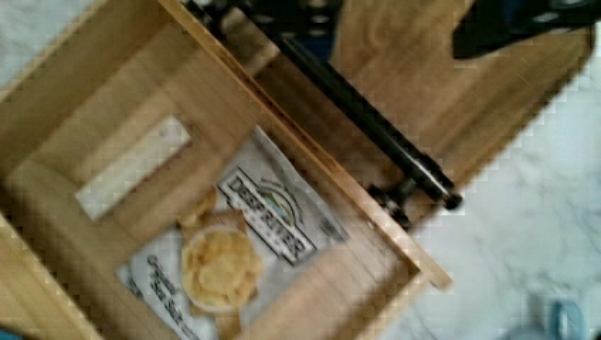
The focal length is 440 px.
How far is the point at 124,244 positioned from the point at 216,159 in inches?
4.66

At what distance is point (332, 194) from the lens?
41.2 cm

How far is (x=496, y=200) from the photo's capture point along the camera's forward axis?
0.429 m

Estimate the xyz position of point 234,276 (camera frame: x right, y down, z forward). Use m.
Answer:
(-0.061, 0.094, 0.367)

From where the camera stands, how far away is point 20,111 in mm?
388

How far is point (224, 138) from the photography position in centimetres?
42.5

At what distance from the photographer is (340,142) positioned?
432 millimetres

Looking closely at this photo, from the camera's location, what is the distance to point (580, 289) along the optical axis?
1.356 ft

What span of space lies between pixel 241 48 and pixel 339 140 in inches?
5.42

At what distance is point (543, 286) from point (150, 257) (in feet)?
1.195

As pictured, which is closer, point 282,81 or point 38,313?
point 38,313

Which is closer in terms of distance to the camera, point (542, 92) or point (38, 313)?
point (38, 313)

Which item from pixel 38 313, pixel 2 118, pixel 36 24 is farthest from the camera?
pixel 36 24

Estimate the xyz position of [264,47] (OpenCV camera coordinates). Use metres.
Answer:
(-0.044, -0.120, 0.446)

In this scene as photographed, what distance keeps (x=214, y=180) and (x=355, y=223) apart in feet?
0.457

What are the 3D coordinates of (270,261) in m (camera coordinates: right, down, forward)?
(-0.032, 0.081, 0.370)

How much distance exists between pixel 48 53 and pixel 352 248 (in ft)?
1.024

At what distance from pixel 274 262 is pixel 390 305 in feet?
0.351

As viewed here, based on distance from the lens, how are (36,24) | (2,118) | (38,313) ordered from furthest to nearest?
(36,24), (2,118), (38,313)

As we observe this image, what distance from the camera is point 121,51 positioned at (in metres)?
0.424

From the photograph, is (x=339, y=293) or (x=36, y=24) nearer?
(x=339, y=293)

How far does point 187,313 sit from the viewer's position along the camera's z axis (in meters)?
0.369

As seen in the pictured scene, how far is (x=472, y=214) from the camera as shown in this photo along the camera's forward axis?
42.9 centimetres
